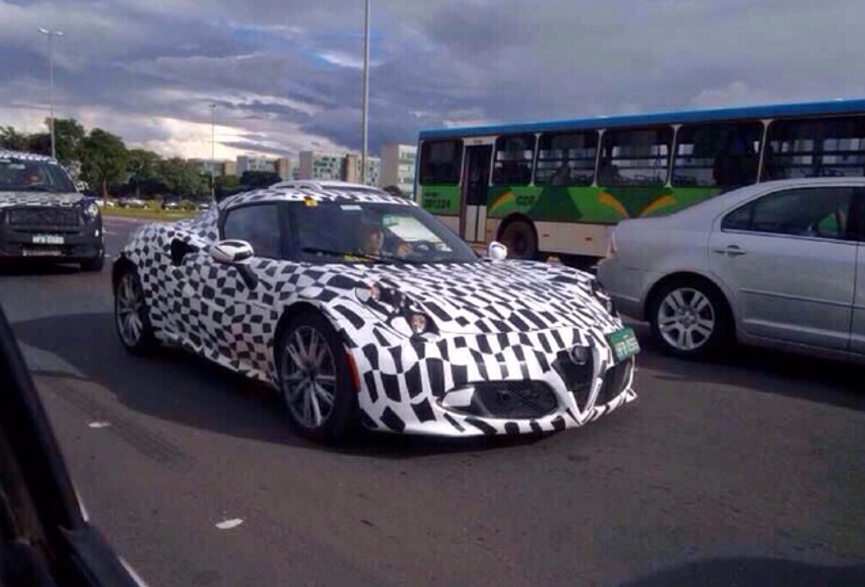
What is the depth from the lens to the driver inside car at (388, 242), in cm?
567.2
